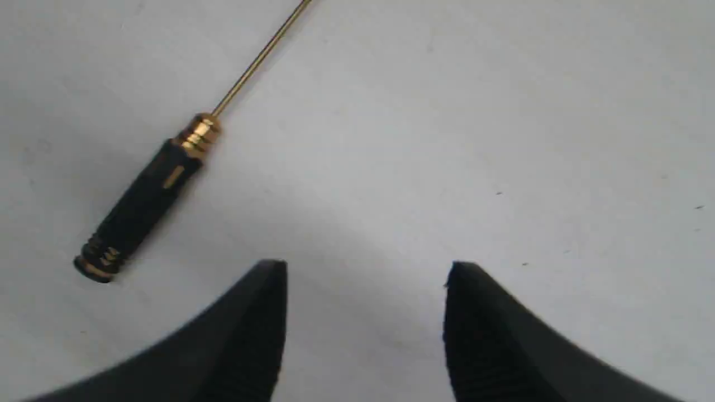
(1) Should you shift left or right to be lined up with the screwdriver at (147, 200)?
A. left B. right
Solution: A.
(2) would 6 cm of forward travel leave the gripper short of the screwdriver at (147, 200)
A. Yes B. No
Solution: A.
